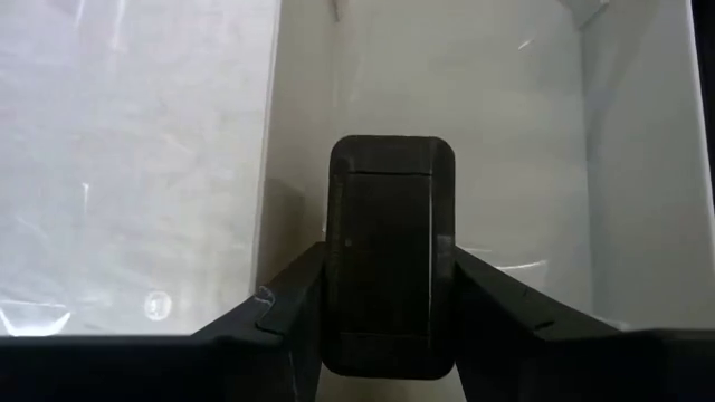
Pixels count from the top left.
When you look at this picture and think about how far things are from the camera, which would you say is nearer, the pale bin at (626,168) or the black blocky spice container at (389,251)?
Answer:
black blocky spice container
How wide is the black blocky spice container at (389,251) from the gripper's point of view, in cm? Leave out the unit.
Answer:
3.1
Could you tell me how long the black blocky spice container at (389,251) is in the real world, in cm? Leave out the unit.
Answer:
5.7
